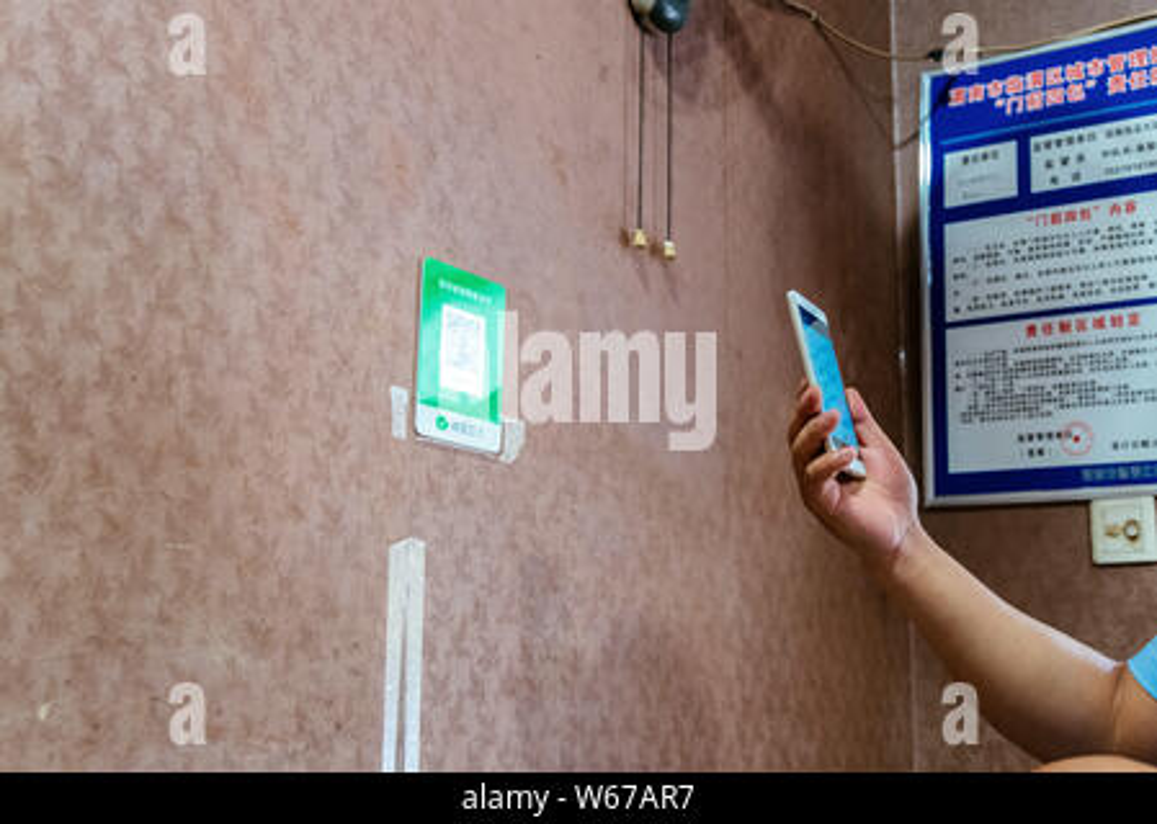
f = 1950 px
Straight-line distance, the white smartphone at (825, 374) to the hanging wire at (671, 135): 0.41 m.
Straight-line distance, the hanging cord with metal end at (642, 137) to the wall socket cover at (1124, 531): 0.76 m.
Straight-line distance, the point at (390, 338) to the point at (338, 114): 0.18 m.
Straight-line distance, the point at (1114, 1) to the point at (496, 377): 1.13 m.
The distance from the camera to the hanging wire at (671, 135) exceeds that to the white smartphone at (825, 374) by 0.30 m.
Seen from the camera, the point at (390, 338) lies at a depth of 1.58 m.
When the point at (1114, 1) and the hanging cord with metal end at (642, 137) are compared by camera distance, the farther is the point at (1114, 1).
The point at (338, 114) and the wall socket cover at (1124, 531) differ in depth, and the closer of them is the point at (338, 114).
